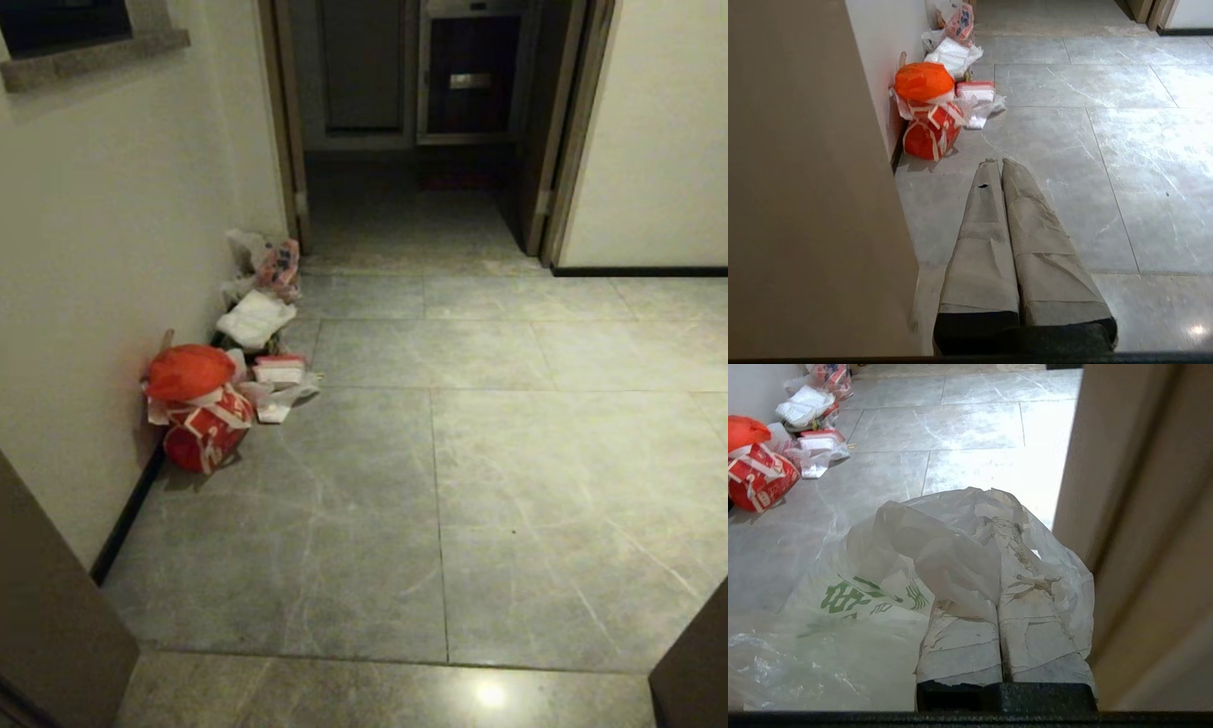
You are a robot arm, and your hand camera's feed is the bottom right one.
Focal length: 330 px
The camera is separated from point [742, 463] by 1.087m.
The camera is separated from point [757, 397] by 1.426m.
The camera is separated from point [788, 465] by 1.272m.
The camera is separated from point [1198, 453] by 0.203m.
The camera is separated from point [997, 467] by 1.330m.
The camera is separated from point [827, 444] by 1.376m.
